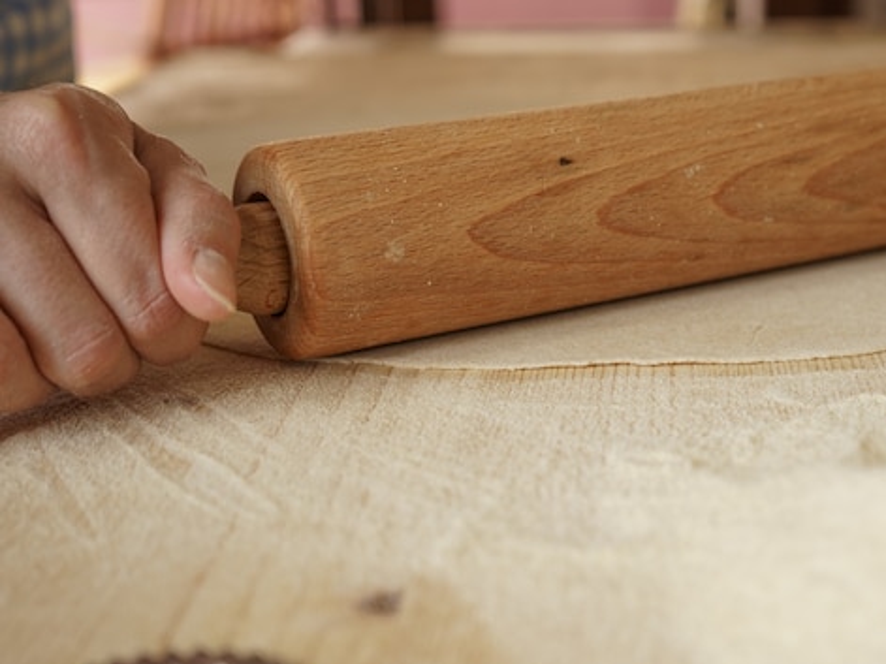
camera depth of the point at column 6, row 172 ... 49.0 cm.
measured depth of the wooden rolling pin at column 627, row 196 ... 58.7 cm.
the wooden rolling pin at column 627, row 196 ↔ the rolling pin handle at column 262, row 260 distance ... 11.5 cm.
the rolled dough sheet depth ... 59.9 cm.
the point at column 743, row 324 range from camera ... 58.7 cm.
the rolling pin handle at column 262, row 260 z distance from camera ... 53.3 cm.
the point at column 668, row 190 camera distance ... 59.5 cm.
